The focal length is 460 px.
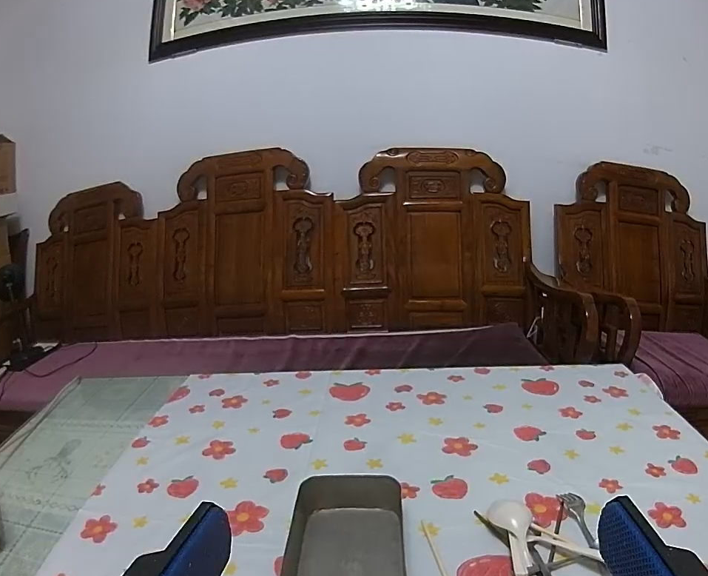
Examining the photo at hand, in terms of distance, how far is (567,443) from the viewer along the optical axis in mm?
635

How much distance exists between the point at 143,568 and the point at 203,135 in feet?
5.98

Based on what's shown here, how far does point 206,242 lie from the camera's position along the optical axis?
1.68m

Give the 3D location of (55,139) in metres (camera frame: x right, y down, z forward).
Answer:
(-1.399, -0.759, 1.723)

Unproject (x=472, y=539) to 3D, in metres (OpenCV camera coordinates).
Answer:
(0.135, 0.291, 0.459)

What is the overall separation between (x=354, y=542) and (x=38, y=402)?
1.19m

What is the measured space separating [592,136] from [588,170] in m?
0.15

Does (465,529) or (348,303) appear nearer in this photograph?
(465,529)

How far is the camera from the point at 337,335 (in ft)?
5.25

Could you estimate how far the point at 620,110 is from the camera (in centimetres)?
149.6

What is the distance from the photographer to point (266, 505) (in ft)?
1.79

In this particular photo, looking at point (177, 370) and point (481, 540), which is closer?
point (481, 540)

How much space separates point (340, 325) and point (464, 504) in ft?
3.67

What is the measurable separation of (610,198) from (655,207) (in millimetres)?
211

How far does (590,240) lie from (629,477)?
4.022 ft

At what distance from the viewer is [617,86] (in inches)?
58.19

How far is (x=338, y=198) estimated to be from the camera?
5.488 feet

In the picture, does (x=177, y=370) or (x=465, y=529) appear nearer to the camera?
(x=465, y=529)

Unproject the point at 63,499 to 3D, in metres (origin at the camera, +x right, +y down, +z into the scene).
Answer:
(-0.473, 0.297, 0.553)

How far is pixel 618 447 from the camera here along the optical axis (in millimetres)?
608

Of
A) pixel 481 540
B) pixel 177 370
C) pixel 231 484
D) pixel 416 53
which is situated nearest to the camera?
pixel 481 540

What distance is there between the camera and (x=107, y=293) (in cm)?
171.2

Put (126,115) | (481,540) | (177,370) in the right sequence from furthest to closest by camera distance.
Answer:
1. (126,115)
2. (177,370)
3. (481,540)
